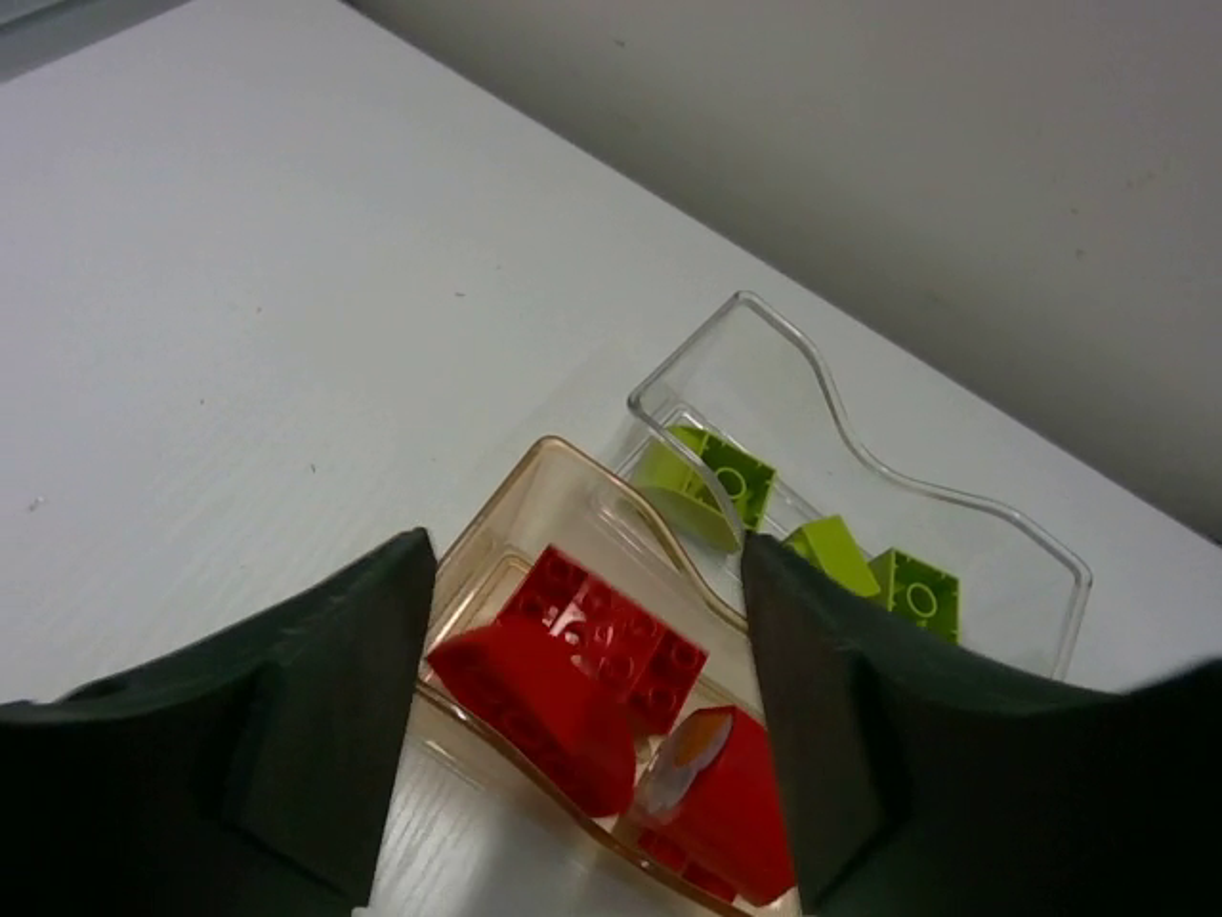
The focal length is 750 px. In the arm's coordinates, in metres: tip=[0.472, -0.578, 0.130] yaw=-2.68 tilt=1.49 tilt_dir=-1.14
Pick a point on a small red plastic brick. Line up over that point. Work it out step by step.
Small red plastic brick: pixel (516, 677)
Going straight down, the gripper lands at: (521, 661)
Error right in the image ≈ -0.001 m
Error up in the image ≈ -0.005 m
Image right, in the arm's axes = (cos(yaw), sin(yaw)) = (cos(-2.68), sin(-2.68)) = (-0.895, -0.445)
Image up, in the arm's axes = (-sin(yaw), cos(yaw)) = (0.445, -0.895)
Move = error right × image right + error up × image up = -0.001 × (-0.895, -0.445) + (-0.005) × (0.445, -0.895) = (-0.001, 0.005) m
New position = tip + move = (0.472, -0.578) + (-0.001, 0.005) = (0.471, -0.573) m
Length of the move = √((-0.001)² + 0.005²) = 0.005 m
Lined up before moving (within 0.02 m)? 0.005 < 0.02, so yes
